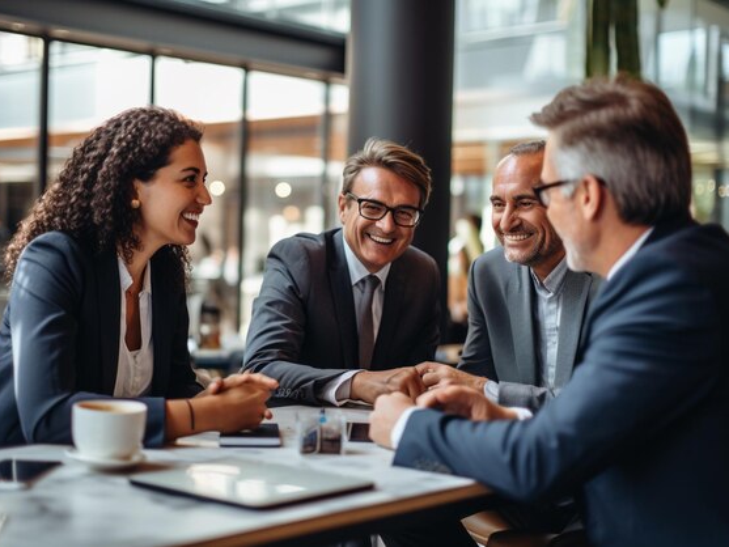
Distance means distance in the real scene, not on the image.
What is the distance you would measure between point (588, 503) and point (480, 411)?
28cm

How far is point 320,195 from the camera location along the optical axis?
974 cm

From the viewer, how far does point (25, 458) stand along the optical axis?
170 centimetres

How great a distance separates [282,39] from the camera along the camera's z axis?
8.27m

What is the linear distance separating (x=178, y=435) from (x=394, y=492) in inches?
20.2

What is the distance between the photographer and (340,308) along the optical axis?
9.22 ft

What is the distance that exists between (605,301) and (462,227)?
23.7 feet

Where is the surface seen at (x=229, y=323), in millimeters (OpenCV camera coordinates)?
(-1245, 465, 9025)

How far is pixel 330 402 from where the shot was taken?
2443 millimetres

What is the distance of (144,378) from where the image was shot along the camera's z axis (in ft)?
7.73

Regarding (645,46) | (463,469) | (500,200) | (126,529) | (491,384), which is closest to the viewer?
(126,529)

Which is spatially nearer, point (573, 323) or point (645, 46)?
point (573, 323)

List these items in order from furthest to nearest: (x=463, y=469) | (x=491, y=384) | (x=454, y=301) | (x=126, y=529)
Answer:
(x=454, y=301) > (x=491, y=384) > (x=463, y=469) > (x=126, y=529)

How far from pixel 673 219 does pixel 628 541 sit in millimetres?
563

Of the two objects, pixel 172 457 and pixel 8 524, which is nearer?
pixel 8 524

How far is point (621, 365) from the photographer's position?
5.16 feet

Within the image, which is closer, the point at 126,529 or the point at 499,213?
the point at 126,529

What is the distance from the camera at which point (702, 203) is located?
1229 cm

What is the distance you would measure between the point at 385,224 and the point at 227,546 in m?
1.65

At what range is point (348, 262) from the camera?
2.89m

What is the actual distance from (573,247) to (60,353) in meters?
1.03

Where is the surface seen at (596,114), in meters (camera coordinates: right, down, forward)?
(0.41, -0.28, 1.75)

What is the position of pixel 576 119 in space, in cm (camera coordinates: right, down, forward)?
(38, -28, 177)
